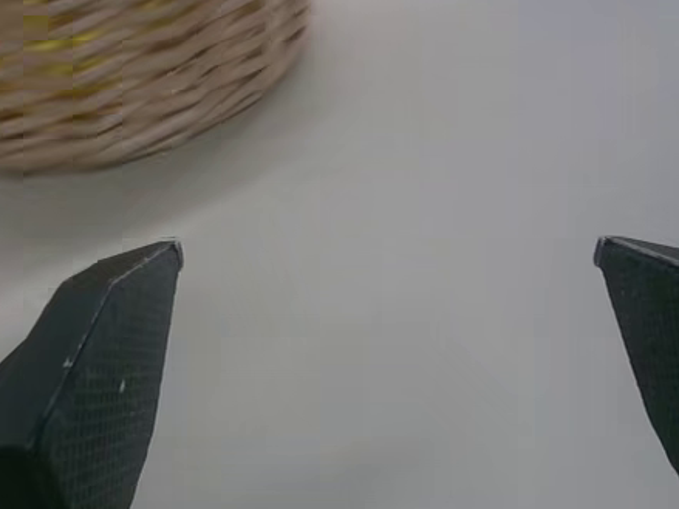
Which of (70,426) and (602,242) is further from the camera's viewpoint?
(602,242)

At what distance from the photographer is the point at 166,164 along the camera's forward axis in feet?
0.731

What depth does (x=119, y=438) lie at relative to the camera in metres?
0.072

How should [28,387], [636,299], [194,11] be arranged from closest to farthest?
[28,387], [636,299], [194,11]

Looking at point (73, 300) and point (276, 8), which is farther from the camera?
point (276, 8)

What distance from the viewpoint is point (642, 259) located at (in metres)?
0.091

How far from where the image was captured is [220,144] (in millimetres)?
230

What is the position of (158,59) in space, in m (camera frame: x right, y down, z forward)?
(-0.060, -0.065, 0.197)

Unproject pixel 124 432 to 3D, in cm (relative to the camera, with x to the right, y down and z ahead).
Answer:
(-2.6, 2.1, 7.4)

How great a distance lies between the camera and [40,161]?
0.701 feet

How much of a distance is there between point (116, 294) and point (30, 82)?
14.8cm

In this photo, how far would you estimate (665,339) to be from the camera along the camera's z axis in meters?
0.085

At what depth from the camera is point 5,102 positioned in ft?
0.634

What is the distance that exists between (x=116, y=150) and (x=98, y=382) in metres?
0.166

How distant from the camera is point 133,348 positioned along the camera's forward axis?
0.078m

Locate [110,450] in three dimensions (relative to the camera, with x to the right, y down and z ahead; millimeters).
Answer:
(-26, 22, 70)

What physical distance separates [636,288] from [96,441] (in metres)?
0.077

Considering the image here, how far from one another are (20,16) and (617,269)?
0.172 m

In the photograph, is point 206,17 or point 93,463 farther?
point 206,17

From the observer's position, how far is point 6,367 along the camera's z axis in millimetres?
63

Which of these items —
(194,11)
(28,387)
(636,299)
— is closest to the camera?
(28,387)

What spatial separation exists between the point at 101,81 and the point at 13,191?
0.056 m

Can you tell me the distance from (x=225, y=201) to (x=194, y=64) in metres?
0.049
